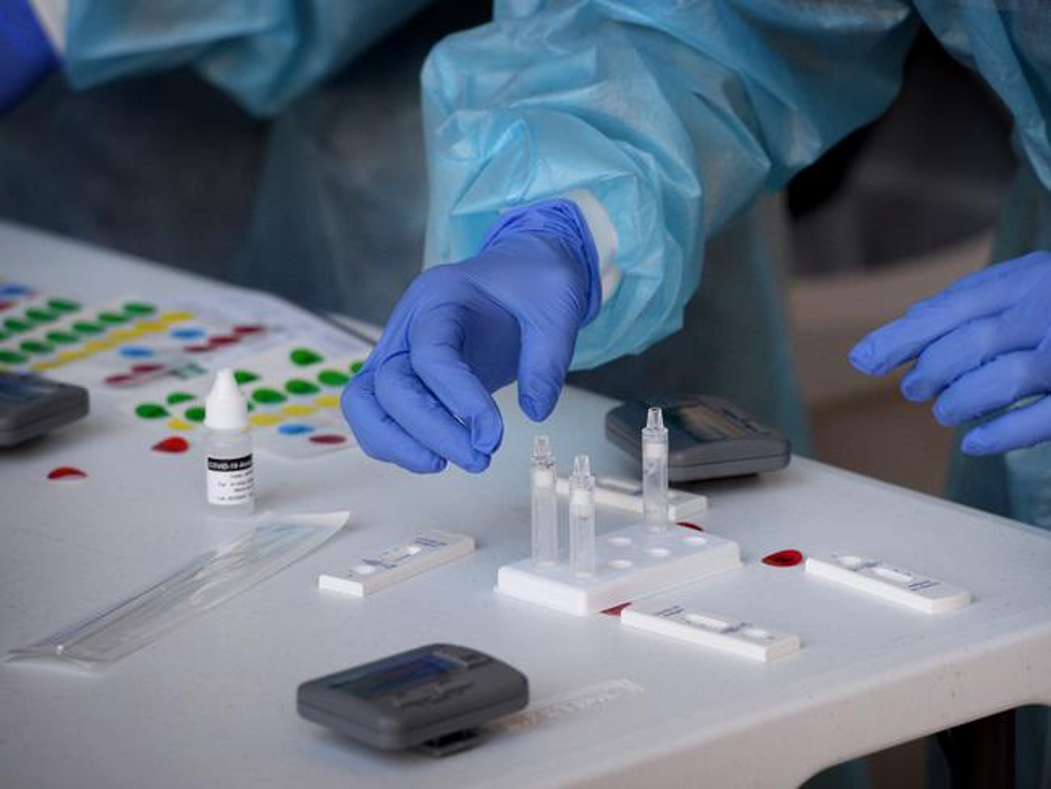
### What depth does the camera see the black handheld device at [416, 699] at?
Estimated at 912 millimeters.

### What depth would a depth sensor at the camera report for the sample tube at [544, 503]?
About 1044 millimeters from the camera.

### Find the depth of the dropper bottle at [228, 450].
About 1133 millimeters.

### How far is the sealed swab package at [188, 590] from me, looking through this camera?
Somewhere near 1049 millimeters.

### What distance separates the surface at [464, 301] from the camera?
Estimated at 1121 millimeters.

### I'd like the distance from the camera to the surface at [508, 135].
That's 1237 millimeters.

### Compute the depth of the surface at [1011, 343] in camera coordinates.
1114 millimeters or so.

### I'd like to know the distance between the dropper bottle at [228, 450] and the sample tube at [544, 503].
It's about 162 millimeters.

